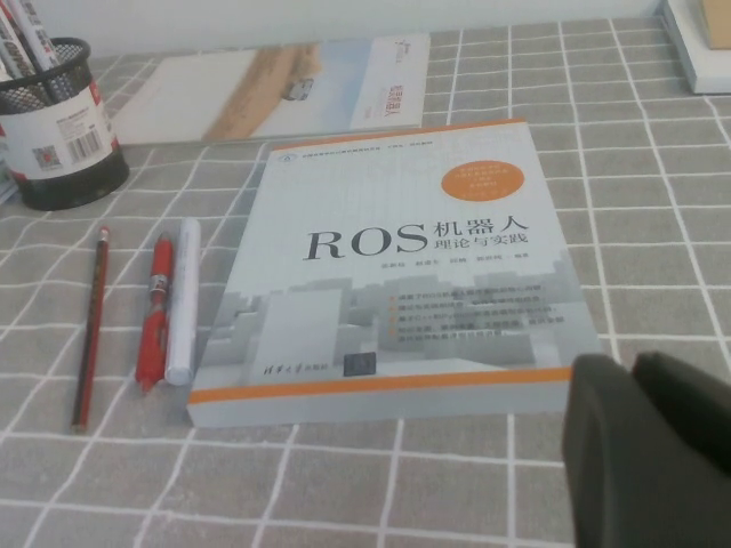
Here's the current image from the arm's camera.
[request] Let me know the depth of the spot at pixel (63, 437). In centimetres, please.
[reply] 32.8 cm
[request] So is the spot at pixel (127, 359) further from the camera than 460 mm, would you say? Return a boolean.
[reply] False
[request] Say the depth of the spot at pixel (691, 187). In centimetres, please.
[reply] 43.0 cm
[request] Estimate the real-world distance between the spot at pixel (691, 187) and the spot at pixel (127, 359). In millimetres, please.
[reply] 348 mm
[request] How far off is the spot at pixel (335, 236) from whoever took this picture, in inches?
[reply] 16.1 in
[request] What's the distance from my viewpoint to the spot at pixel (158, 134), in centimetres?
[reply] 60.5 cm
